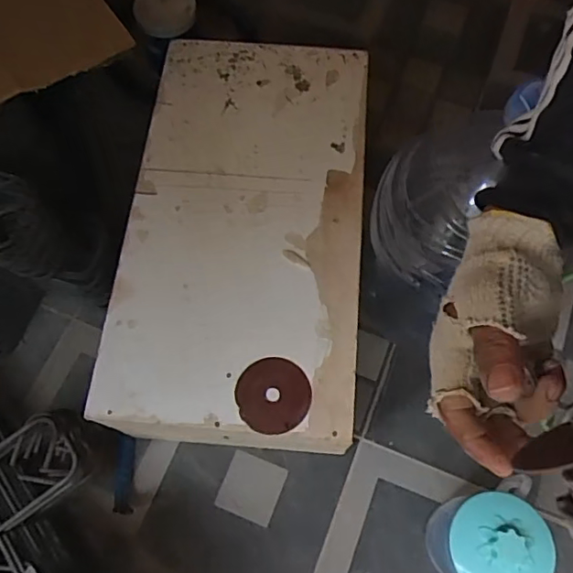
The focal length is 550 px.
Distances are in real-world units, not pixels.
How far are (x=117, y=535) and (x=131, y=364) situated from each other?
28.0 cm

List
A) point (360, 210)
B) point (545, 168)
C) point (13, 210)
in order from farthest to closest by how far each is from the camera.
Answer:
point (360, 210) → point (13, 210) → point (545, 168)

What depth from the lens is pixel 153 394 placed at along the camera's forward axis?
65.2cm

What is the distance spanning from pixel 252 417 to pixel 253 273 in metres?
0.19

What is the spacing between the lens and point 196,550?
2.553 ft

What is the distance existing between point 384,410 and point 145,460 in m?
0.37

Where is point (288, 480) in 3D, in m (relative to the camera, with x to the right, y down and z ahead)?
(0.003, 0.289, 0.814)

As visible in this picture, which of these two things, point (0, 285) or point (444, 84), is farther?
point (444, 84)

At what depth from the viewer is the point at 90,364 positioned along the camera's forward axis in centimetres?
88.8

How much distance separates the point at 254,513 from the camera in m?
0.80

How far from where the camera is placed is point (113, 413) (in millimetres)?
650

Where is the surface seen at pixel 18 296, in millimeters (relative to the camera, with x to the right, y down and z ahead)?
(-440, 16, 895)

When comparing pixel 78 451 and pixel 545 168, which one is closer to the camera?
pixel 545 168

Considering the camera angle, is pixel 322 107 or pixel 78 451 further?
pixel 322 107

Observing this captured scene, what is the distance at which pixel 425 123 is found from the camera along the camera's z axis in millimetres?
1083

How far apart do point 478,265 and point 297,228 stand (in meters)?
0.44

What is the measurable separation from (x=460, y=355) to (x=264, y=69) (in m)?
0.66

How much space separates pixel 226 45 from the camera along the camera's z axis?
860 millimetres

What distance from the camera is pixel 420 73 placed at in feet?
3.65

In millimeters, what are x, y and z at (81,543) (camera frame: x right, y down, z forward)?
(-285, 356, 756)

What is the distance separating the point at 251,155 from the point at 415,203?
0.967 ft

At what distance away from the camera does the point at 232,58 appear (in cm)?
85.5

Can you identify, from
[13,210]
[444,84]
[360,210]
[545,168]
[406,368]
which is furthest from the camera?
[444,84]
